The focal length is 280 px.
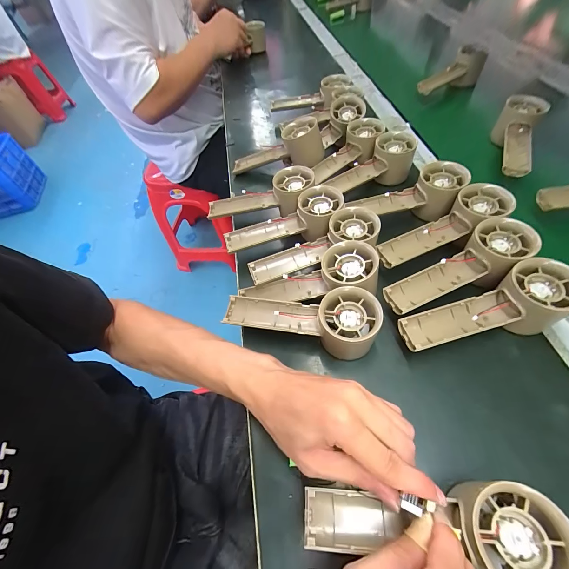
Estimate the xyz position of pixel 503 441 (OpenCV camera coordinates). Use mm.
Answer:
(181, 130, 228)

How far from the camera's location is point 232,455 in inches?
14.88

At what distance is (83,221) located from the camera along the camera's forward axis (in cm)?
186.3

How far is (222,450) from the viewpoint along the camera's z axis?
378 mm

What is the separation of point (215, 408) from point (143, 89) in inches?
27.69

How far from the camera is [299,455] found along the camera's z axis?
0.635ft

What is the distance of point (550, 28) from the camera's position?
46.32 inches

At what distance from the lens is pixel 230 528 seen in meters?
0.362

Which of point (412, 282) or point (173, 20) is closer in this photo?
point (412, 282)

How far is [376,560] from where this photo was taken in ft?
0.528

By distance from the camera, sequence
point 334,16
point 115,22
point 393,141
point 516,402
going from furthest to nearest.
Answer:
point 334,16 > point 115,22 > point 393,141 > point 516,402

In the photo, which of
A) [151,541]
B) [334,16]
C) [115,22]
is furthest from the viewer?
[334,16]

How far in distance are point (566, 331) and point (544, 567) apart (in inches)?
8.14

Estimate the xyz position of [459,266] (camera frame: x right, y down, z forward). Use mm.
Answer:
(190, -20, 300)

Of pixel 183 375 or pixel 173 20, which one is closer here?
pixel 183 375

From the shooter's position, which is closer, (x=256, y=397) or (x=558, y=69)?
(x=256, y=397)

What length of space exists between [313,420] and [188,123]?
914 millimetres

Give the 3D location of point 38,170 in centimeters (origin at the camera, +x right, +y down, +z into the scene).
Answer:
(-180.2, -83.4, 202.8)

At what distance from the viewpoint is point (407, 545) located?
160mm

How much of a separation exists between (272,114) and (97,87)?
537mm

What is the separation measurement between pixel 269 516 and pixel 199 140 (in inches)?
36.00

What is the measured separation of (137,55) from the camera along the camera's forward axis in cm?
57.9

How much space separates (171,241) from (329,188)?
3.426ft
